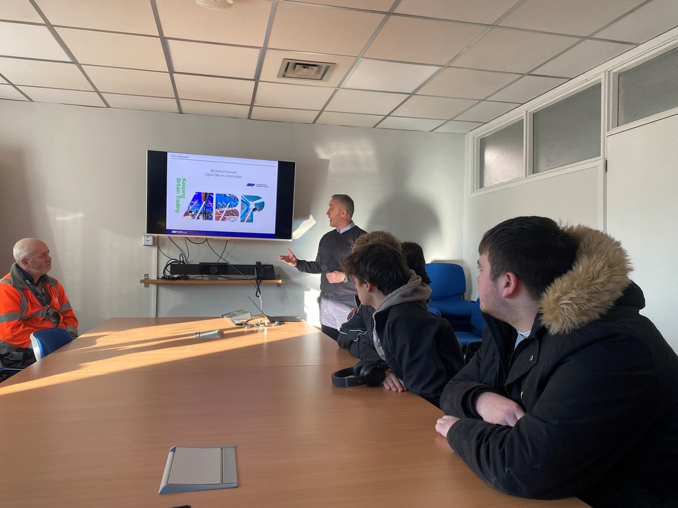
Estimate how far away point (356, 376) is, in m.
1.70
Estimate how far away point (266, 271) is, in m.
5.04
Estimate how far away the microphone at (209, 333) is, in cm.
275.2
